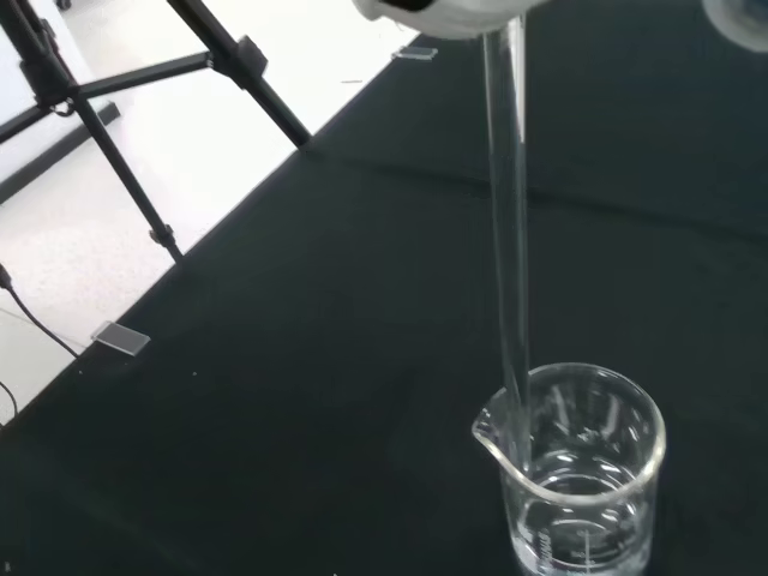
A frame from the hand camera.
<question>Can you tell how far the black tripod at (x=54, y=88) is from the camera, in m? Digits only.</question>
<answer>0.676</answer>
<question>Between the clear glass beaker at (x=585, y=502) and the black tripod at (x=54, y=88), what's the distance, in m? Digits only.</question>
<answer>0.614</answer>
